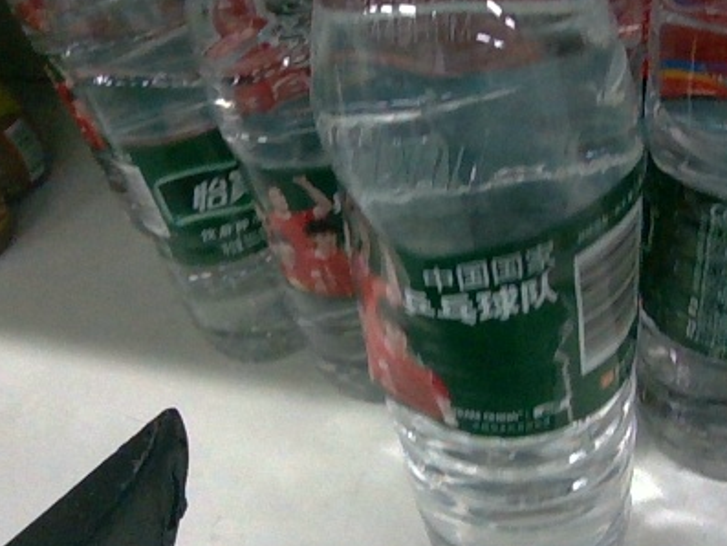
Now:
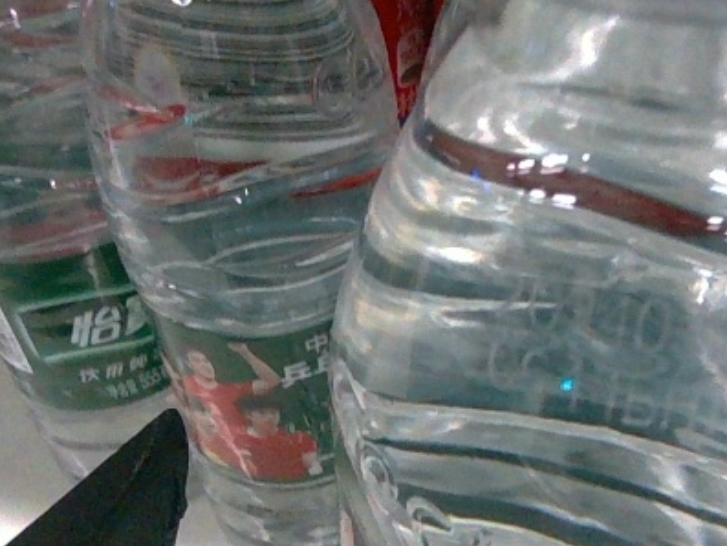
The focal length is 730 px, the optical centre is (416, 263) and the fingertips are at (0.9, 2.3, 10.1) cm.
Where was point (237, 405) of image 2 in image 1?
[305, 231]
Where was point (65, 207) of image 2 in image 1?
[183, 104]
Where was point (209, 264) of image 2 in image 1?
[272, 113]
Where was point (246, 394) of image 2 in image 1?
[310, 220]
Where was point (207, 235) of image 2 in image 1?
[270, 94]
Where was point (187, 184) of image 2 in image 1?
[255, 60]
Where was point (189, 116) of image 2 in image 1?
[259, 28]
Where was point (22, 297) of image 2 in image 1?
[159, 172]
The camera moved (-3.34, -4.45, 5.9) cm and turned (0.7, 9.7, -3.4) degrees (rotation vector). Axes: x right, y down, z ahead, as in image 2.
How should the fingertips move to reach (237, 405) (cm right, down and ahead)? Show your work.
Match in image 1: (305, 231)
Lens distortion: small
With the camera's turn undone = (305, 231) rotated by (-0.7, -9.7, 3.4) degrees = (176, 228)
Shift in y = 228 - 405 = -177 px
Pixels from centre = 228 - 263 = -35 px
Depth = (focal length * move down - pixels from centre * move ahead) / shift = (730 * (-4.45) - (-35) * 5.9) / (-177) = (-3248.5 - (-206.5)) / (-177) = -3042 / (-177) = 17.2 cm
Right of the camera = (x - centre x) * depth / focal length = (237 - 416) * 17.2 / 730 = -4.2 cm
Down from the camera = (y - centre y) * depth / focal length = (405 - 263) * 17.2 / 730 = 3.3 cm
Offset = (right, down, depth) - fingertips = (-4.2, 3.3, 17.2) - (0.9, 2.3, 10.1) = (-5.1, 1.0, 7.1) cm
Is that point where the fingertips would close? no
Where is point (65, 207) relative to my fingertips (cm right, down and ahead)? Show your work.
Match in image 1: (183, 104)
Lens distortion: small
With the camera's turn undone = (183, 104) rotated by (-0.7, -9.7, 3.4) degrees = (49, 84)
Shift in y = 84 - 207 = -123 px
Pixels from centre = 84 - 263 = -179 px
Depth = (focal length * move down - pixels from centre * move ahead) / shift = (730 * (-4.45) - (-179) * 5.9) / (-123) = (-3248.5 - (-1056.1)) / (-123) = -2192.4 / (-123) = 17.8 cm
Right of the camera = (x - centre x) * depth / focal length = (65 - 416) * 17.8 / 730 = -8.6 cm
Down from the camera = (y - centre y) * depth / focal length = (207 - 263) * 17.8 / 730 = -1.4 cm
Offset = (right, down, depth) - fingertips = (-8.6, -1.4, 17.8) - (0.9, 2.3, 10.1) = (-9.5, -3.7, 7.7) cm
Is that point where the fingertips would close? no
